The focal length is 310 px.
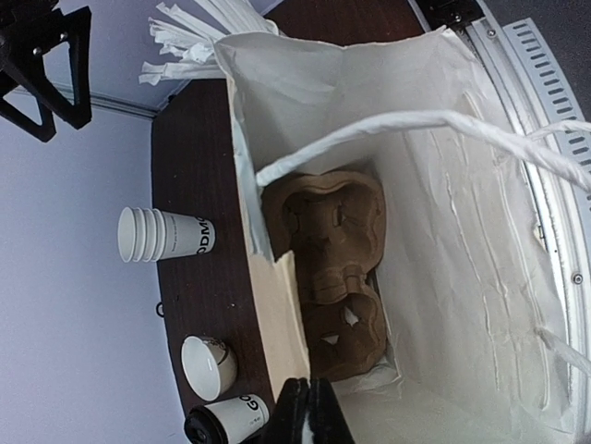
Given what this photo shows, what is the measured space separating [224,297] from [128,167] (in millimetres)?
478

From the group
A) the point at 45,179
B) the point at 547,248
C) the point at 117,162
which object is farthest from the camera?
the point at 117,162

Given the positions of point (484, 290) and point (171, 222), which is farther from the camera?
point (171, 222)

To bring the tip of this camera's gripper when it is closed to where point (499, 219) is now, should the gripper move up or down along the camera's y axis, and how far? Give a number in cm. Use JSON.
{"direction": "up", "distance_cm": 6.5}

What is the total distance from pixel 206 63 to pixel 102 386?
2.257 feet

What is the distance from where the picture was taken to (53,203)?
55.4cm

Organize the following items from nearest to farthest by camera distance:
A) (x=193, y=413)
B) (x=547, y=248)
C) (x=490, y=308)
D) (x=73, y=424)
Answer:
(x=547, y=248) < (x=490, y=308) < (x=193, y=413) < (x=73, y=424)

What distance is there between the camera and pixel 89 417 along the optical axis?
1.615ft

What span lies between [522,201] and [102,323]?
0.793 m

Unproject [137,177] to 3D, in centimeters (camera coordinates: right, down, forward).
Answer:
(-44.7, -14.5, 74.4)

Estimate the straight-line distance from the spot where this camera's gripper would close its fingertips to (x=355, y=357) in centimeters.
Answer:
27.2

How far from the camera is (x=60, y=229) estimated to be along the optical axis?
55.9 cm

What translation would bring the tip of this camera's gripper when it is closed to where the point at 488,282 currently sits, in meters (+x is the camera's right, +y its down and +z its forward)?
(0.186, -0.002, 0.180)

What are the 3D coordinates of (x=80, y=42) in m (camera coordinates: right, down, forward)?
(-0.143, -0.121, 0.139)

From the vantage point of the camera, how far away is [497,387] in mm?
254

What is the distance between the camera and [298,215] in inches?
15.20

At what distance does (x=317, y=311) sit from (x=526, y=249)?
0.244 m

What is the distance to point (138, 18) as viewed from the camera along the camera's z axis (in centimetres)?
47.9

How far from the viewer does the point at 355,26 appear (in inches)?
14.78

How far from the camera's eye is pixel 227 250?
20.58 inches

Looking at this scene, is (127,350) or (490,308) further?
(127,350)

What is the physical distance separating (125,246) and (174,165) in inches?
10.51

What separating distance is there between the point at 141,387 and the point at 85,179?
1.709 ft

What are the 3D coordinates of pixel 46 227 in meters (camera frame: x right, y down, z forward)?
(-0.577, -0.010, 0.534)

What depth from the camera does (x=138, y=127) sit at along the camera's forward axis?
0.771 m

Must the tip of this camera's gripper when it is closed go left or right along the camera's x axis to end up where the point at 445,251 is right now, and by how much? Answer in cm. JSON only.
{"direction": "right", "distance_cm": 15.0}

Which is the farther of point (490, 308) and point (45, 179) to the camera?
point (45, 179)
